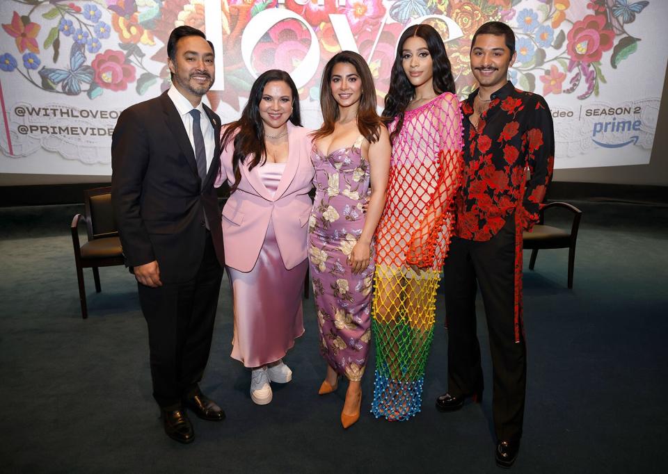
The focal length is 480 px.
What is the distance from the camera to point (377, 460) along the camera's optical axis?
6.70ft

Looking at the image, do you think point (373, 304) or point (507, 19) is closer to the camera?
point (373, 304)

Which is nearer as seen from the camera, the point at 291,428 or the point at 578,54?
the point at 291,428

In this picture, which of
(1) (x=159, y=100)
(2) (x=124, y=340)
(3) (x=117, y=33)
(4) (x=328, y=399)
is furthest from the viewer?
(3) (x=117, y=33)

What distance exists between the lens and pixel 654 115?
6035 millimetres

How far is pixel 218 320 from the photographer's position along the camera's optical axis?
3523 mm

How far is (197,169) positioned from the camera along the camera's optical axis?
78.2 inches

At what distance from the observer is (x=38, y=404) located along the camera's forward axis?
2.42 m

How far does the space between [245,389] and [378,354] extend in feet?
2.74

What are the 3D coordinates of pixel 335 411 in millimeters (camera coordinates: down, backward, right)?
(870, -2396, 9)

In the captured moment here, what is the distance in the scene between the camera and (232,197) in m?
2.27

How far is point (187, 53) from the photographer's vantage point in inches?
76.8

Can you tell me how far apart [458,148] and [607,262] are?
12.4 feet

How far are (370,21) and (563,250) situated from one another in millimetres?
3245

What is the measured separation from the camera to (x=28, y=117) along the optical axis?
496 cm

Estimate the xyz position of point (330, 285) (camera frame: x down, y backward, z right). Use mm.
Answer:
(227, -2229, -14)

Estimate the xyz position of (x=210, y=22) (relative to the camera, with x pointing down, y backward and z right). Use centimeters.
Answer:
(-216, -486, -124)

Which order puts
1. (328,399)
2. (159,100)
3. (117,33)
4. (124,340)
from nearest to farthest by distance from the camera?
1. (159,100)
2. (328,399)
3. (124,340)
4. (117,33)

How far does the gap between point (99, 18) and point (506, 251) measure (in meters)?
4.68

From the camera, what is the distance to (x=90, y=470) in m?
1.97

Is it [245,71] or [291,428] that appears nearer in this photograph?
[291,428]

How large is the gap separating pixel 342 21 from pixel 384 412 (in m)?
4.14

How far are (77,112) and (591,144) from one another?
19.4 ft
